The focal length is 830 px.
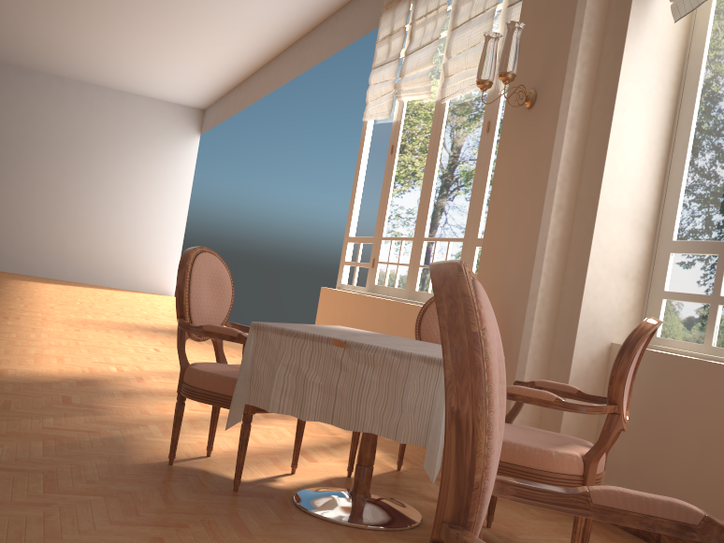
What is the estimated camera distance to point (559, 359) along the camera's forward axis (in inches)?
154

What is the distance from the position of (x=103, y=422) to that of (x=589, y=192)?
260 centimetres

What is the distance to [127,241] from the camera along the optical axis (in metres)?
17.2

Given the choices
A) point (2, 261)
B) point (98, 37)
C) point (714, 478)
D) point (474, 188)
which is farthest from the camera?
point (2, 261)

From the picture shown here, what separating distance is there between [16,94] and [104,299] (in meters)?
5.72

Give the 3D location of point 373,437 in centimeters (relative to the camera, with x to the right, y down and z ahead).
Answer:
(5, 65, 323)

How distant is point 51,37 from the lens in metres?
13.5

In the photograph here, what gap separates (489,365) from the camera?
0.97 m

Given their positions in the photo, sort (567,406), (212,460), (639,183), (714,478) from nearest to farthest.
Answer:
(567,406) < (714,478) < (212,460) < (639,183)

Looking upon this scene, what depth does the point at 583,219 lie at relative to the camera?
3.92 m

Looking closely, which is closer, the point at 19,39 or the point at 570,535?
the point at 570,535

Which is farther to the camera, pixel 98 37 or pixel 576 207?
pixel 98 37

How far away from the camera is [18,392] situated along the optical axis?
14.7ft

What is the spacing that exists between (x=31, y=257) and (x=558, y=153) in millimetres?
14644

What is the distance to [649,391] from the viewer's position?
142 inches

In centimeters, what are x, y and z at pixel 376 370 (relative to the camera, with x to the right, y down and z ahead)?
(5, 34, 285)

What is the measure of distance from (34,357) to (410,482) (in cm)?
325

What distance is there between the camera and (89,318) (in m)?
9.50

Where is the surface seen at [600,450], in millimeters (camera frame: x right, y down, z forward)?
(803, 600, 2765)

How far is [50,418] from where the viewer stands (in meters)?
3.99

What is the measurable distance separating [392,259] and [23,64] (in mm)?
12018

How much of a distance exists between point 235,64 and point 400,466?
10.3 m

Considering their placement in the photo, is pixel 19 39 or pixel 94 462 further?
pixel 19 39
